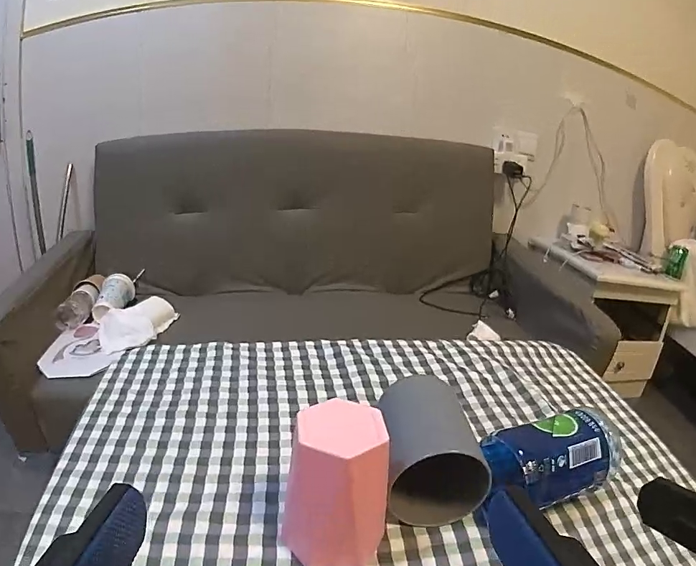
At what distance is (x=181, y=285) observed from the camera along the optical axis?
117.0 cm

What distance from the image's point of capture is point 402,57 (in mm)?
1213

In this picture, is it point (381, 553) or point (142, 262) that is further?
point (142, 262)

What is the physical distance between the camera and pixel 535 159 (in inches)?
54.16

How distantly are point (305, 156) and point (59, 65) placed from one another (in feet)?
2.756

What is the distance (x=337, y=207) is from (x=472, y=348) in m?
0.773

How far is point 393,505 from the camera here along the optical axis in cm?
27.1

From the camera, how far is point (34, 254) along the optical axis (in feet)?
3.930

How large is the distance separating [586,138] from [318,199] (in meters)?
0.994

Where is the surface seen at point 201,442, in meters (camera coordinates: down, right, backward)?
(0.130, -0.122, -0.336)

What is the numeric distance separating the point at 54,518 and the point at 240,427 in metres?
0.178

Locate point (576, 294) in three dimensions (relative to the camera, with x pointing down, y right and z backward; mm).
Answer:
(6, 572, -1006)

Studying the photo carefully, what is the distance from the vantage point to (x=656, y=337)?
50.60 inches

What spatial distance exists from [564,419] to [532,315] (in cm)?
86.8

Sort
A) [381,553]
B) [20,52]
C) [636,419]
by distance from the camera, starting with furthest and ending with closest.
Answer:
1. [20,52]
2. [636,419]
3. [381,553]

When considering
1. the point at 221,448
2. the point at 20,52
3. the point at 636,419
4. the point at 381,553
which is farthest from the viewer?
the point at 20,52

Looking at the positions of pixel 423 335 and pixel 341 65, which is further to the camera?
pixel 341 65

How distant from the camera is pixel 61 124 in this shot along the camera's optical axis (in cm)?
109.6

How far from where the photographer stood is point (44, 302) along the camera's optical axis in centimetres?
85.8

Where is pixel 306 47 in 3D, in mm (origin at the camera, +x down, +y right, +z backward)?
(-699, -108, -1163)

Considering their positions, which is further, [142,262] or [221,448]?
[142,262]

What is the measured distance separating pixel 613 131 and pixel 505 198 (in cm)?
57.0

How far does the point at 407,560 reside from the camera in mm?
240
